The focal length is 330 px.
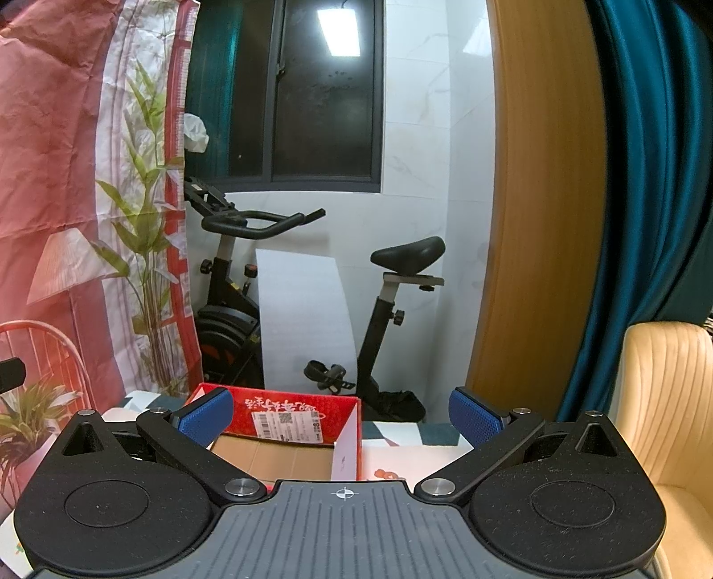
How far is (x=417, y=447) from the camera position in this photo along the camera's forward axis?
643 mm

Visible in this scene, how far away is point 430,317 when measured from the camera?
1414 millimetres

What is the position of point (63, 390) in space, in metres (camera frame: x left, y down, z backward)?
(0.588, 0.165, -0.508)

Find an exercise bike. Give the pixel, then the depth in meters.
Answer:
(241, 284), 1.177 meters

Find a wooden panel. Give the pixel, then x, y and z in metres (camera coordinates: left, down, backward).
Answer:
[539, 222], at (-0.474, -0.216, -0.675)

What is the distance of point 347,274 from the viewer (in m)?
1.381

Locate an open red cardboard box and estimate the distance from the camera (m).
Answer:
(285, 419), 0.610 m

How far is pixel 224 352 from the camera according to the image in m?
1.212

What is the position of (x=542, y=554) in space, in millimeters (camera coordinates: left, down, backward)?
(-31, 38, -34)

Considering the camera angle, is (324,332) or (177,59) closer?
(177,59)

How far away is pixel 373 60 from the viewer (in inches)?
47.92

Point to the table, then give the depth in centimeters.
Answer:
[410,450], 63.5 centimeters

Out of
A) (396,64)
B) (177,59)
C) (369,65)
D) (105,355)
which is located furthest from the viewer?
(369,65)

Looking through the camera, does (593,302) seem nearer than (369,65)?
Yes

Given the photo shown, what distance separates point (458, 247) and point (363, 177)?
0.570m

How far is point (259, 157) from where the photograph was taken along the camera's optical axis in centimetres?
142.2

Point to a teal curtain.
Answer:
(646, 177)

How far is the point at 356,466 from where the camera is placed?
43.2 centimetres

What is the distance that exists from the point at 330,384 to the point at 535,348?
2.008 feet

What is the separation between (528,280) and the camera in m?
0.724

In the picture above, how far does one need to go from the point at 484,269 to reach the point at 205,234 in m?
0.980

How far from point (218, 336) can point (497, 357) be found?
0.953m

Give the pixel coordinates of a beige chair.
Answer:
(669,401)
